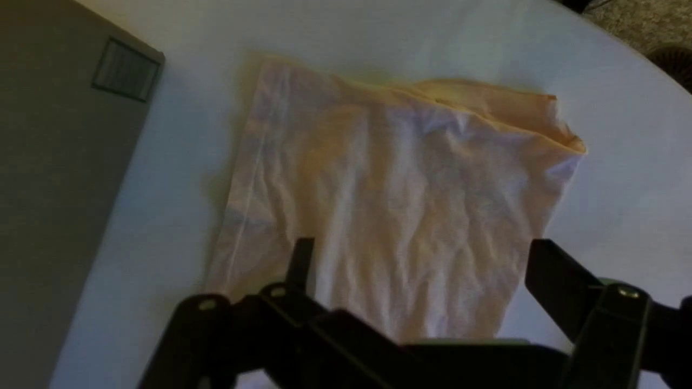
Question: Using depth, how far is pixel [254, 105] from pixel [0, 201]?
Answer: Roughly 19.4cm.

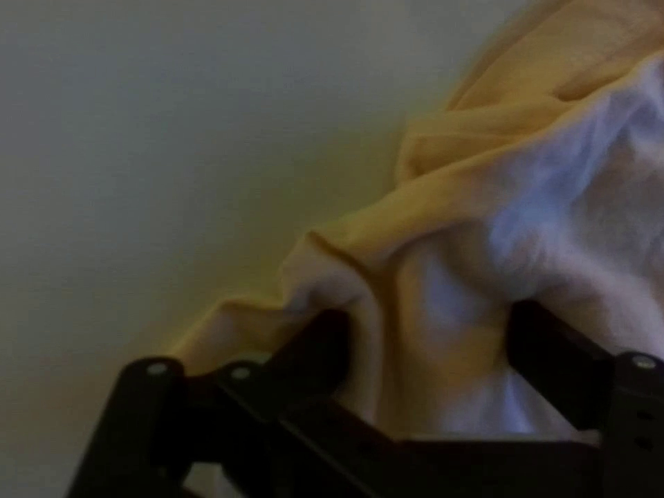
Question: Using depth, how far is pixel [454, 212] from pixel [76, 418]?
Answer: Roughly 12.2cm.

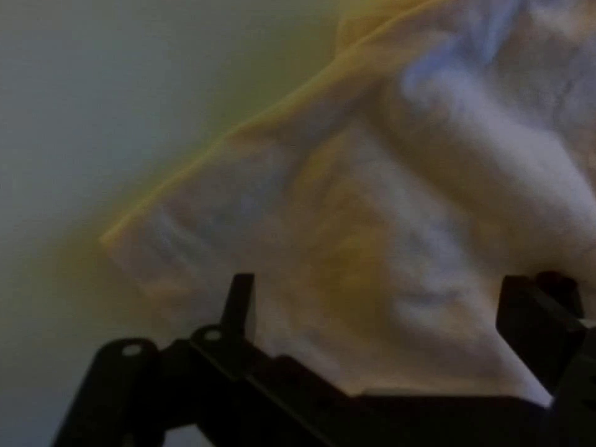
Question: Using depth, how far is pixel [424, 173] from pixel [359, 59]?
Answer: Roughly 4.9cm.

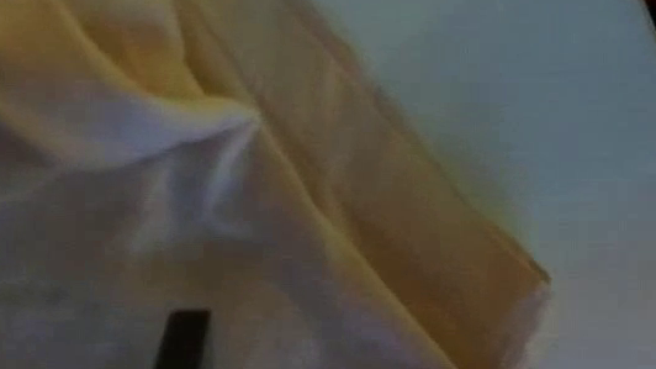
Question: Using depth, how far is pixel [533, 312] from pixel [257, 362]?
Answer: Roughly 6.7cm.

